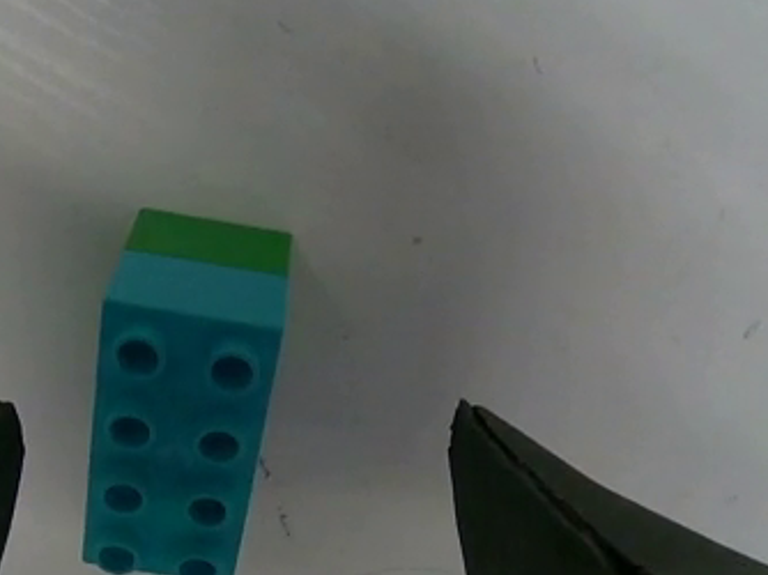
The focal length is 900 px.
Query: For someone facing the lens head-on, which arm, left or right, would have to reach across their body to touch the cyan lego at (192, 330)?
Result: Left.
Query: Scanning this photo from top to bottom, which of the green brick at (162, 233) or the cyan lego at (192, 330) do you reach last?
Result: The cyan lego.
